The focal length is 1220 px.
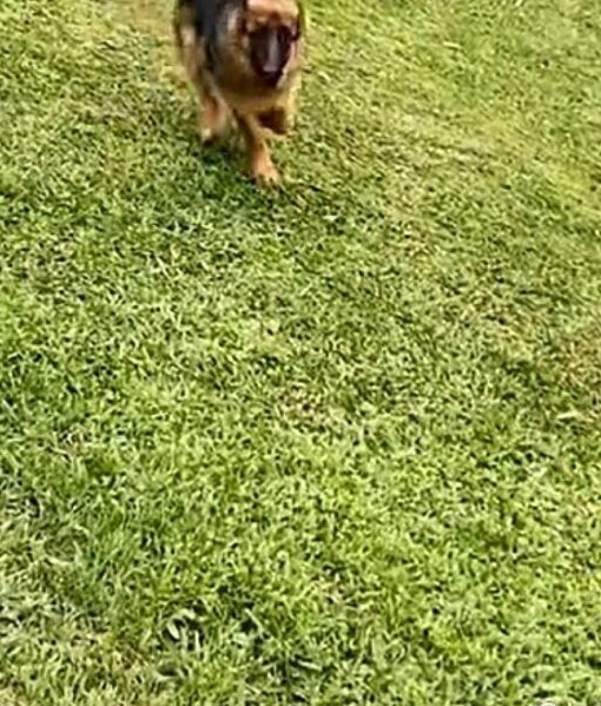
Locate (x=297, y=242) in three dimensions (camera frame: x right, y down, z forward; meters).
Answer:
(-0.01, -0.24, 2.62)

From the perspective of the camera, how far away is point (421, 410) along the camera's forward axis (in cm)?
226

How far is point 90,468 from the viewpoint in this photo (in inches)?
74.7

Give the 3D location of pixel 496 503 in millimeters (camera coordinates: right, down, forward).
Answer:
(329, 252, 2097)

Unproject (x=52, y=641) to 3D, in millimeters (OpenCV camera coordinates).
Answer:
(-332, 385, 1642)

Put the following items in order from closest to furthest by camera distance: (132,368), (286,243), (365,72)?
(132,368)
(286,243)
(365,72)

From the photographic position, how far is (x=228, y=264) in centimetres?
247

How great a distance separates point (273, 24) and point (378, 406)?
83 cm

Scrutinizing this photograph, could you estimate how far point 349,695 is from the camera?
169 cm

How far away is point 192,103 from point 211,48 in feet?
1.01

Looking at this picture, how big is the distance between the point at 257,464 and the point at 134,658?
0.45 metres

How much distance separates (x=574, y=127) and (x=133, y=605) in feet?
7.40

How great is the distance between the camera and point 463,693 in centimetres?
175

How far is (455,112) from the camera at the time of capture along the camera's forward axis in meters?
3.36

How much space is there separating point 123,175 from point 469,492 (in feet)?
3.49

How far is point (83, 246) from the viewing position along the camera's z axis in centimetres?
239

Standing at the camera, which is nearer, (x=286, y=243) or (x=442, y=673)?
(x=442, y=673)

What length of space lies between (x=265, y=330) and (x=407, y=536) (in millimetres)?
553

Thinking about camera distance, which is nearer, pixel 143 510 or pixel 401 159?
pixel 143 510

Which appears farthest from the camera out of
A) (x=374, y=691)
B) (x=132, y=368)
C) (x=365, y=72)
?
(x=365, y=72)

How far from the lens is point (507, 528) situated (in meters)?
2.05

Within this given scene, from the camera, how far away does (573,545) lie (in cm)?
207

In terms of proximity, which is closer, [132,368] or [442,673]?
[442,673]
